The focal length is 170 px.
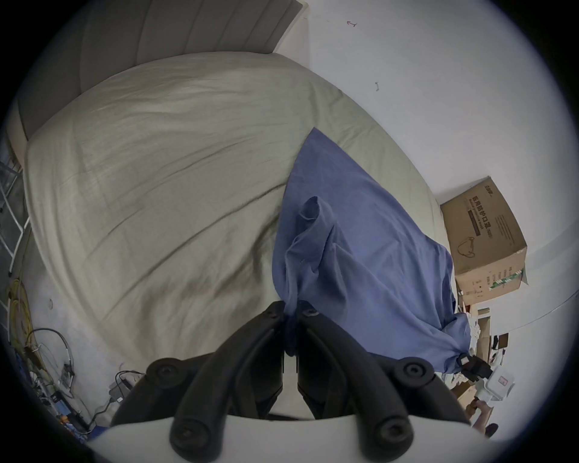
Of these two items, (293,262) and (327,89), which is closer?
(293,262)

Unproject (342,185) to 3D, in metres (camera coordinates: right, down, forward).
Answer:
(0.087, -0.076, 0.267)

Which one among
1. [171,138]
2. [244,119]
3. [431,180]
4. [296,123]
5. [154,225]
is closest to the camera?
[154,225]

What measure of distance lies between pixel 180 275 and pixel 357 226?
0.231 meters

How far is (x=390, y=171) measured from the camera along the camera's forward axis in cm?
45.5

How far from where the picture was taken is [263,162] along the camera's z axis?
209 millimetres

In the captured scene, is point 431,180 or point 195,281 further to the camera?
point 431,180

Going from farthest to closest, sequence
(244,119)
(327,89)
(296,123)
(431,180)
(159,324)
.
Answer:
(431,180) → (327,89) → (296,123) → (244,119) → (159,324)

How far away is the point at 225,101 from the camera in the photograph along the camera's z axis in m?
0.226

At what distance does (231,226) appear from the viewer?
0.158 meters

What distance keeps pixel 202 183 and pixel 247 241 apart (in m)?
0.078

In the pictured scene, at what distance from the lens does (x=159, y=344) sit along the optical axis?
0.089 metres

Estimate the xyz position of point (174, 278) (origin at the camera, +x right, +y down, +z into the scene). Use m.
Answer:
(-0.094, 0.038, 0.117)

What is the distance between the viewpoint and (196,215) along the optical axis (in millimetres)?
145

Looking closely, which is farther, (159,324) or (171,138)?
(171,138)

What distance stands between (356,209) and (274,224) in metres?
0.145

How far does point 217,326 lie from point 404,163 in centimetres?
90.9

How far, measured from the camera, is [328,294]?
0.173 metres

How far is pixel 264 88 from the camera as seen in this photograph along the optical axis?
0.993 ft

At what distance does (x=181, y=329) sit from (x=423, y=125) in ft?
4.002

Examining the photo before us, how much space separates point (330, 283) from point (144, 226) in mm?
191

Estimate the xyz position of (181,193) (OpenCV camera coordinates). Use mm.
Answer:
(-105, -38, 144)

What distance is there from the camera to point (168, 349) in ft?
0.299
